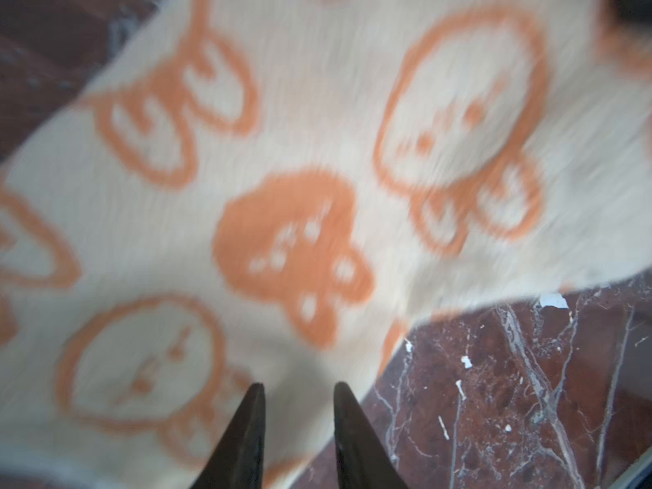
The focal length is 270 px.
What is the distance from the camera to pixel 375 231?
0.348 ft

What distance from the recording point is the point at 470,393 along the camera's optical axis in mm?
163

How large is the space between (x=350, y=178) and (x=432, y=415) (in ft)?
0.425

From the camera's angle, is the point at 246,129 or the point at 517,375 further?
the point at 517,375

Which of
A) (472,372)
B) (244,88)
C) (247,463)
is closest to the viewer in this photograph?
(247,463)

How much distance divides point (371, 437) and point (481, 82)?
0.344 feet

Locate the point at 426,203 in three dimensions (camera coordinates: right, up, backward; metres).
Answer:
(0.036, 0.014, -0.106)

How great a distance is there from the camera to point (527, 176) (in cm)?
10.1

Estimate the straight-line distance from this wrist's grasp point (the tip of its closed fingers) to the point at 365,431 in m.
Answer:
0.030

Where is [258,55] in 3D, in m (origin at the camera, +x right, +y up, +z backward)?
(-0.023, 0.058, -0.088)

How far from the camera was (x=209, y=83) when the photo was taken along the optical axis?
88mm

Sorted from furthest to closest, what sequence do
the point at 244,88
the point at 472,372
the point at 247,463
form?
the point at 472,372, the point at 244,88, the point at 247,463

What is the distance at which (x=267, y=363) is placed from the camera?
0.321 feet

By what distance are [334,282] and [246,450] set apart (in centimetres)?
5.5

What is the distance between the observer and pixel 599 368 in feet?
0.687

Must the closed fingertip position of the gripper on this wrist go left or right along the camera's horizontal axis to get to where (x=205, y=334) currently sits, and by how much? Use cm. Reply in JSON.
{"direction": "left", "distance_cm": 3.1}

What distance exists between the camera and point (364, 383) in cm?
12.4

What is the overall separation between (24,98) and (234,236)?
79 millimetres

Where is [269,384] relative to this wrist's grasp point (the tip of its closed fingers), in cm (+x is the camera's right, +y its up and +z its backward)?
(-1.1, 0.3, -0.5)

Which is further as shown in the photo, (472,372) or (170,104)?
(472,372)

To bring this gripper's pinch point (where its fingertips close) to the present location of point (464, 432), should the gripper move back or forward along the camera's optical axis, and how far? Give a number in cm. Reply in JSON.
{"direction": "forward", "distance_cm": 7.0}

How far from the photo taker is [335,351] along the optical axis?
108mm

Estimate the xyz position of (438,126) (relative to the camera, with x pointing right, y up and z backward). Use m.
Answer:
(0.038, 0.038, -0.098)

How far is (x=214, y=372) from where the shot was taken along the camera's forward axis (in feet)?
0.299

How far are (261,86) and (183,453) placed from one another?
11.9 cm

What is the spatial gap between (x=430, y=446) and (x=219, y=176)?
0.166 meters

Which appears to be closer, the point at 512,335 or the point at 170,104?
the point at 170,104
